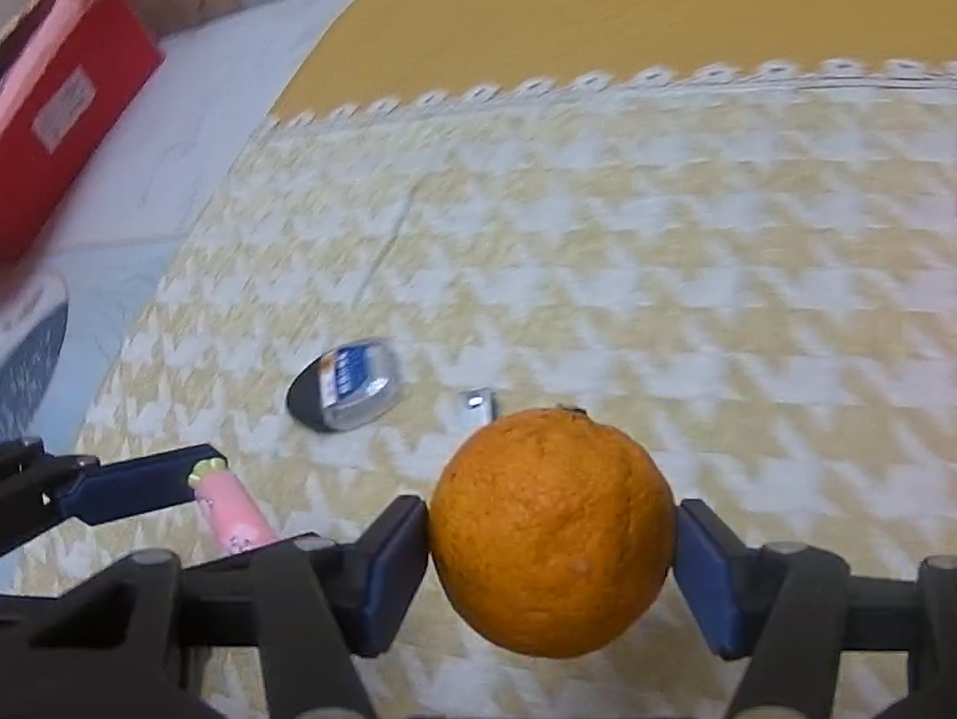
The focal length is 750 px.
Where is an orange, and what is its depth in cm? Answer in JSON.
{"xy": [550, 512], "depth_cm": 12.3}
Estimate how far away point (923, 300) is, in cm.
27.2
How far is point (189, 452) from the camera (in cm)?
21.9
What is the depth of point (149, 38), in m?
0.65
